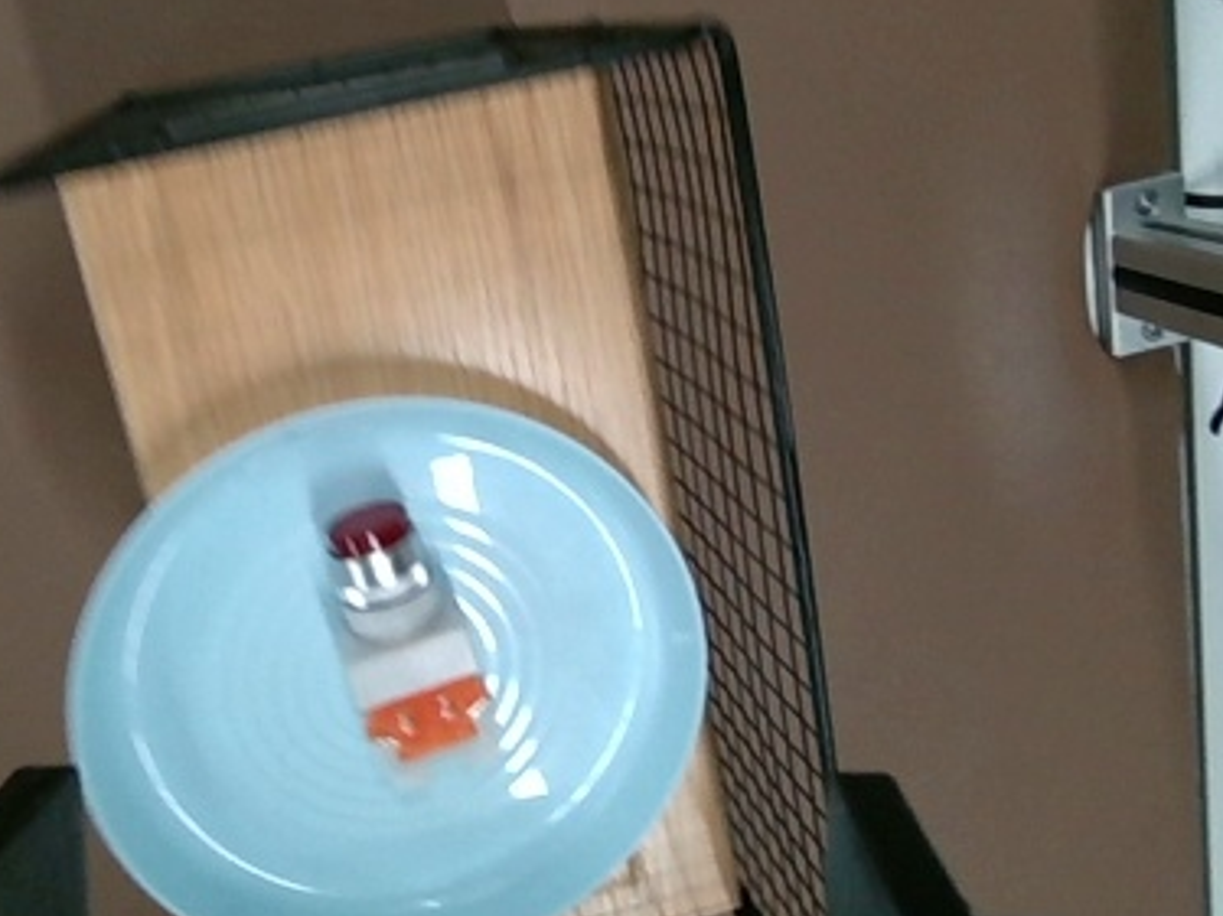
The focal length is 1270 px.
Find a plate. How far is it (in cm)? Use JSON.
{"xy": [239, 790], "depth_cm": 37.7}
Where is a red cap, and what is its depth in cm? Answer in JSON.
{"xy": [370, 529], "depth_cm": 35.4}
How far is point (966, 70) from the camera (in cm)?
54.1
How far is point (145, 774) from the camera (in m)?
0.36
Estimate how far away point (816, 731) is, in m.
0.32
